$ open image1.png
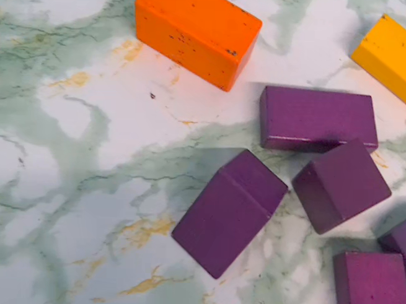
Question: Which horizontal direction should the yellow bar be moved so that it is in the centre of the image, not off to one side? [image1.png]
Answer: left

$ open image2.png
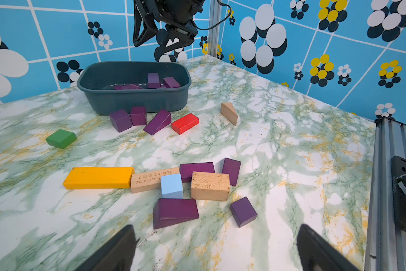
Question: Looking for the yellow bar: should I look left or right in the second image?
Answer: left

